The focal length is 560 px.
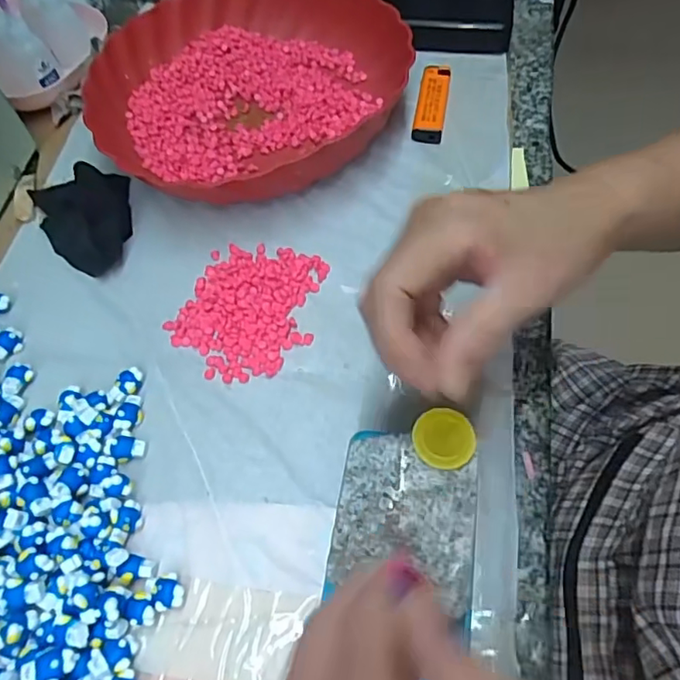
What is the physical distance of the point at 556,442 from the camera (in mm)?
431

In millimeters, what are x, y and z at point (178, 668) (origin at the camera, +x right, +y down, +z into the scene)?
(-77, 158, 276)

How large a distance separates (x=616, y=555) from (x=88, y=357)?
0.34 m

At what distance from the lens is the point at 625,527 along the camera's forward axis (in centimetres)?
32.8

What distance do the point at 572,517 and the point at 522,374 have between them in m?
0.10

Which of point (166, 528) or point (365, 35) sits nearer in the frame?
point (166, 528)

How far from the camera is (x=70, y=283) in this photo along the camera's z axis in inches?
15.77

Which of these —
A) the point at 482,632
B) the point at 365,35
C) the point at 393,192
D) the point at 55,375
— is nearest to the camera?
the point at 482,632

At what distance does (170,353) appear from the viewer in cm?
36.1

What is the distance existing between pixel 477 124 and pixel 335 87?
121 mm

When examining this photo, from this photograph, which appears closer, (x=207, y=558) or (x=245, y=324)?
(x=207, y=558)

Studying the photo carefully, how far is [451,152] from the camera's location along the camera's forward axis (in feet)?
1.40

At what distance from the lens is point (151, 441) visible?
333 millimetres

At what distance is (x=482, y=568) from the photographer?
0.28 meters

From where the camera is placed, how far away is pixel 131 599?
11.10 inches

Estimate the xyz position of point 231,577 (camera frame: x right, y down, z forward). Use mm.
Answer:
(-55, 121, 291)

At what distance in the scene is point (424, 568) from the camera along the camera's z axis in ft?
0.78

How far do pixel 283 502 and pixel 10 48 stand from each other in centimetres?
42.9

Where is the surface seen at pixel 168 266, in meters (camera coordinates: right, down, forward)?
(-0.121, -0.053, 0.400)

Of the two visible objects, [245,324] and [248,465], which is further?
[245,324]

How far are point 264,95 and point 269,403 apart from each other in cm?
27.8

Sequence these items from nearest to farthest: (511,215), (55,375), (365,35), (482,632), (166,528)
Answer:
(511,215), (482,632), (166,528), (55,375), (365,35)

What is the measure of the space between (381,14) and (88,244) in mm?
292
